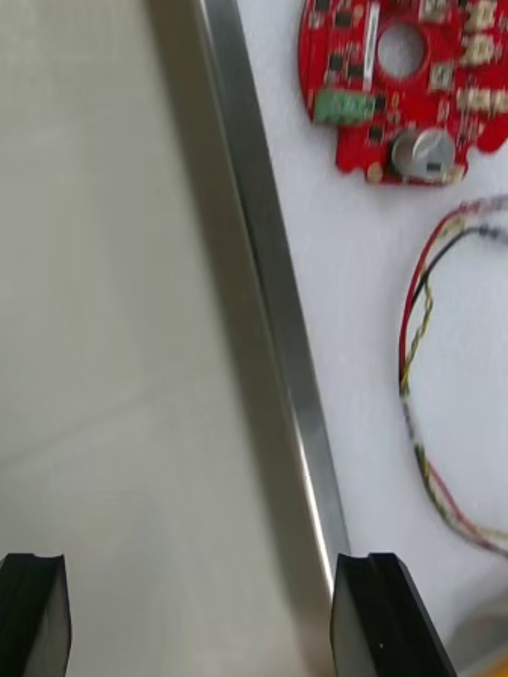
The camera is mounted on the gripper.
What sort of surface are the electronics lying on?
A white surface with a metallic edge
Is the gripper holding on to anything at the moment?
No, nothing
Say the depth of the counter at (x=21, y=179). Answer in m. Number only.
0.169
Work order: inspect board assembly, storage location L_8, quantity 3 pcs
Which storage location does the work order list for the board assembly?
L_8
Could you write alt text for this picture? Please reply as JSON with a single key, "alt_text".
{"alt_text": "A red circuit board and a loop of thin colored wires on a white surface with a metallic edge, with two dark gripper fingers at the bottom of the view."}
